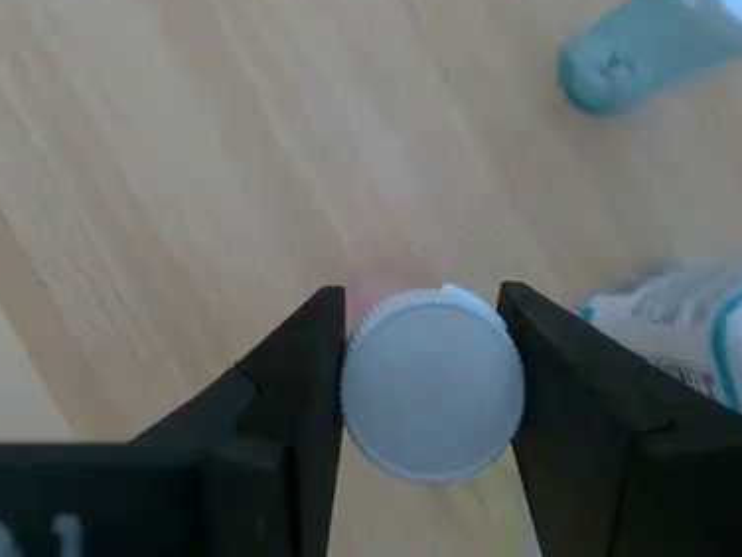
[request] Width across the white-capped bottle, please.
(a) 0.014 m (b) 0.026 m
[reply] b
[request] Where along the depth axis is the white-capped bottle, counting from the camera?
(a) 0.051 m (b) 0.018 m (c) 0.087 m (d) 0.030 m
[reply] c
